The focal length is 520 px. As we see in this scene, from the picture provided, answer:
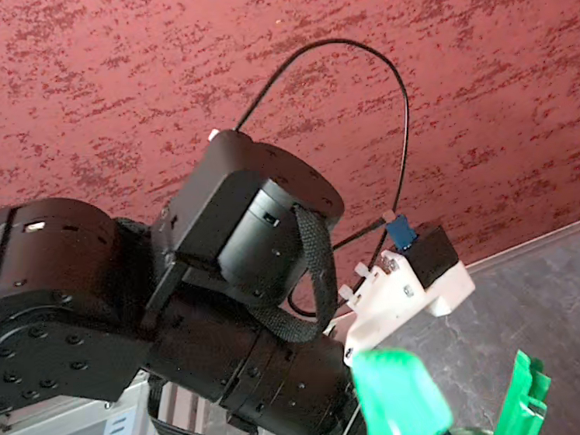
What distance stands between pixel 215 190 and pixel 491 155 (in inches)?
16.03

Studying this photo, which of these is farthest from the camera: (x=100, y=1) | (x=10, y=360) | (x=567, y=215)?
(x=567, y=215)

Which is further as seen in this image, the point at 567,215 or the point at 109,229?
the point at 567,215

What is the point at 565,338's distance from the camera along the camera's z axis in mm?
484

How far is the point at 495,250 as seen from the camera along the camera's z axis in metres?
0.649

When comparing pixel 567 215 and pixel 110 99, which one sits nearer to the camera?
pixel 110 99

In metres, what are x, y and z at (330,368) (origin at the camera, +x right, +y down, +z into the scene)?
(0.025, 0.076, 0.292)

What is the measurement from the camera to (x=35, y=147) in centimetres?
54.2

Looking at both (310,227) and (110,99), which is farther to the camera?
(110,99)

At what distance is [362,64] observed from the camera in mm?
490

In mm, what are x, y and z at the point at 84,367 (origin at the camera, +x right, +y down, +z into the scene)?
(-82, 58, 247)

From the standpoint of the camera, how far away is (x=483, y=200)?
1.951ft

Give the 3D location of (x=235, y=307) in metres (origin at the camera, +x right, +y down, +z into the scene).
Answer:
(-0.025, 0.042, 0.284)

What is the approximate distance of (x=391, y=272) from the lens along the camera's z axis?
0.306 metres

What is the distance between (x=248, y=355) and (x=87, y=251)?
3.46 inches

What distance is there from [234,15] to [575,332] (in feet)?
1.406

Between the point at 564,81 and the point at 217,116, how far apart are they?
358mm

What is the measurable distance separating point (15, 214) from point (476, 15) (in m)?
0.394

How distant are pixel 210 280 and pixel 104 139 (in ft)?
1.058

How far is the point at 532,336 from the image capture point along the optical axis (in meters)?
0.503

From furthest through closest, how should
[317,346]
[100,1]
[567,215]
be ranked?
[567,215] → [100,1] → [317,346]

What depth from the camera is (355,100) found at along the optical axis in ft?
1.679

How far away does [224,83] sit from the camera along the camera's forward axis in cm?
50.1
